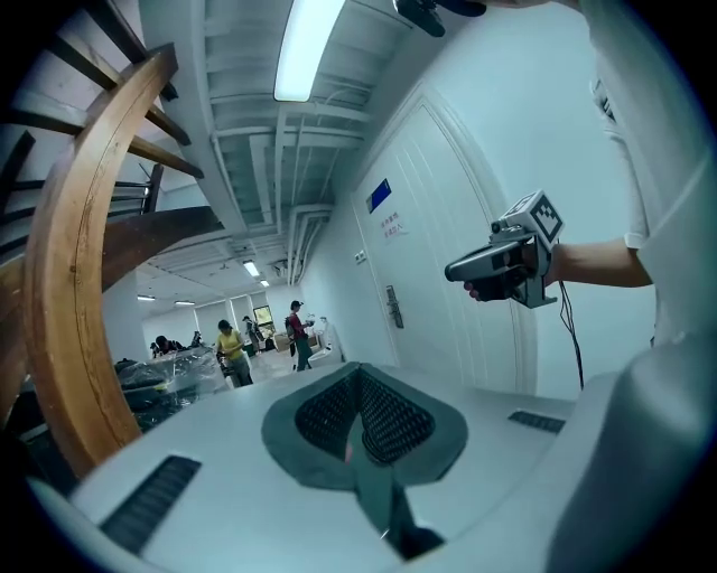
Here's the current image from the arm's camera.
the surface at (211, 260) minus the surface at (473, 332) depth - 1.75 m
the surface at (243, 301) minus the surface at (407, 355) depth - 3.46 m
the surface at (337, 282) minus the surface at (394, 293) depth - 1.12 m
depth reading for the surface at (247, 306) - 4.79 m
